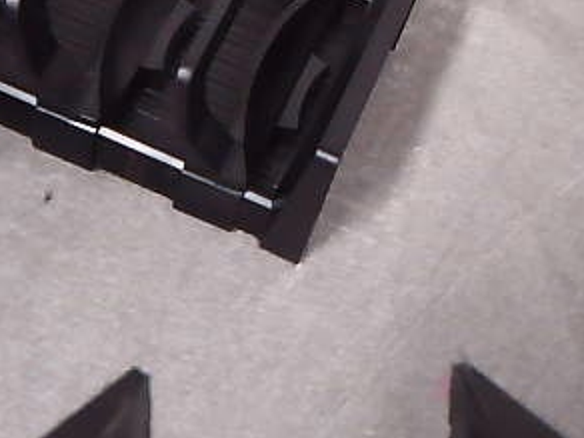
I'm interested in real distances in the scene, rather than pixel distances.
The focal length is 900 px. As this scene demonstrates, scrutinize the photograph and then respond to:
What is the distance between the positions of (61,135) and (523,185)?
0.180 meters

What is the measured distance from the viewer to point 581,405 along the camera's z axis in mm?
326

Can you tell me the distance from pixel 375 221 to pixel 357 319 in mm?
40

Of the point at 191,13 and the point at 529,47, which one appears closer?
the point at 191,13

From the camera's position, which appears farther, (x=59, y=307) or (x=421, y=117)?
(x=421, y=117)

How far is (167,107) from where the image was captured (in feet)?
1.109

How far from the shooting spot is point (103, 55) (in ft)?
1.055

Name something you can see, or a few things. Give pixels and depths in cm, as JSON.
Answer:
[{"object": "rack", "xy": [153, 47], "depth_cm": 34.3}]

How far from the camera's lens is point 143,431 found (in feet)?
0.384

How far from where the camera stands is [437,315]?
33.2cm

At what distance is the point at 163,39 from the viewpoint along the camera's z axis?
345 mm

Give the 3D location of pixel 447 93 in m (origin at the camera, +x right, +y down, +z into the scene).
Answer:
(0.064, -0.052, 0.372)

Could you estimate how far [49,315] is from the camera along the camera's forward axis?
1.027ft

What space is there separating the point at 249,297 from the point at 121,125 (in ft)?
0.257

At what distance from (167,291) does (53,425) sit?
0.058m

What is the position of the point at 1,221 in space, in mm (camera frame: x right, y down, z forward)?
(-104, 1, 324)

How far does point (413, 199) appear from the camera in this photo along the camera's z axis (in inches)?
13.80

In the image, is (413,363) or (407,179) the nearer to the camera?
(413,363)
